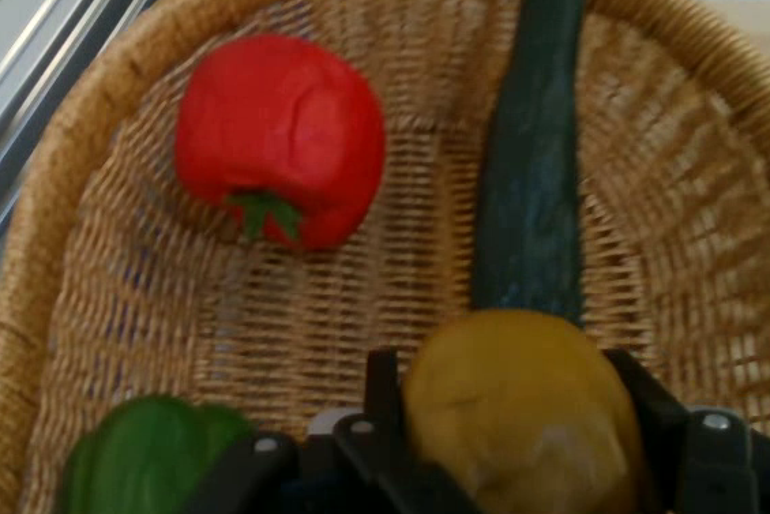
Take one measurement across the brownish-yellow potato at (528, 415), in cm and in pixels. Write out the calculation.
True size ≈ 4.1 cm
Endpoints: (408, 423), (632, 409)
Size in the image = √((632 - 408)² + (423 - 409)²) = 224 px
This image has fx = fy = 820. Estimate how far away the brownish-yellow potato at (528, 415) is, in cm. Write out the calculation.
Distance = focal length × true size / size in the image = 820 × 4.1 / 224 = 15.0 cm
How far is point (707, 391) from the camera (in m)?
0.29
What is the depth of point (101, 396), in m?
0.29
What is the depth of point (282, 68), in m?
0.29
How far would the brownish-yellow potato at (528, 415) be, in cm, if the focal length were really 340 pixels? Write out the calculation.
Distance = focal length × true size / size in the image = 340 × 4.1 / 224 = 6.2 cm
